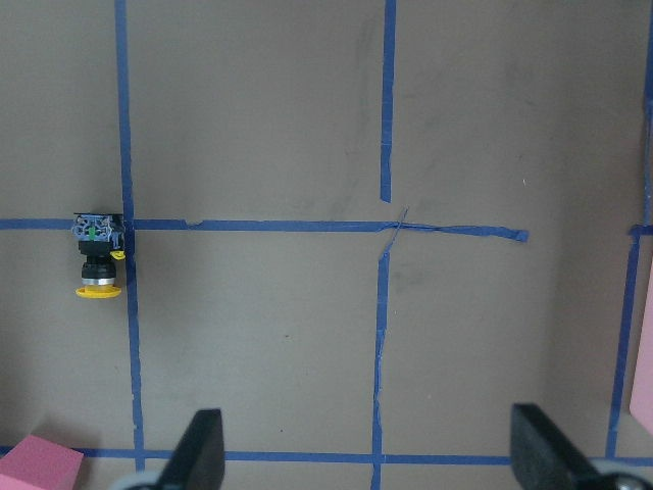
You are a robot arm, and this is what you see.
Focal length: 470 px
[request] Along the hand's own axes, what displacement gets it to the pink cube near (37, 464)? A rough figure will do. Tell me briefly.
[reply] Looks like 290 mm to the left, 178 mm down and 265 mm forward.
